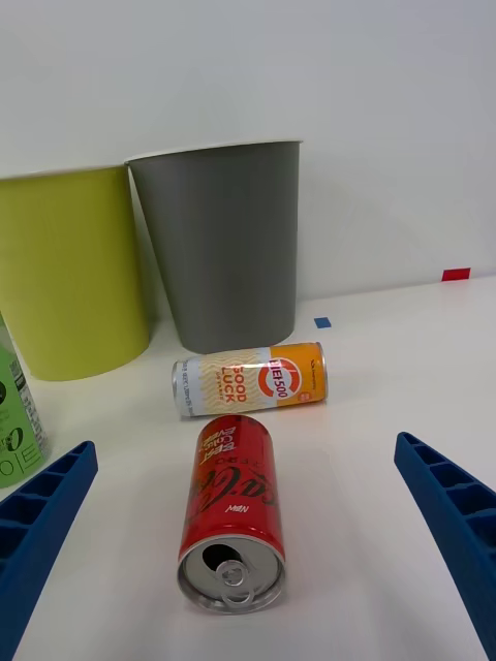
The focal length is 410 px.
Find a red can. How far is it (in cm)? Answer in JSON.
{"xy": [231, 509], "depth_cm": 19.5}
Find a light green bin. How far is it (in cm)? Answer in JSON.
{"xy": [70, 273], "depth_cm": 43.1}
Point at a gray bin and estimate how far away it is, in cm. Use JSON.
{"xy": [223, 243], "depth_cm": 43.1}
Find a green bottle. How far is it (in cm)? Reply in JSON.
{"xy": [16, 418], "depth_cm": 30.6}
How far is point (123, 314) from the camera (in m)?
0.488
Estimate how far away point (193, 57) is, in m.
0.497
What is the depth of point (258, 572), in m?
0.192
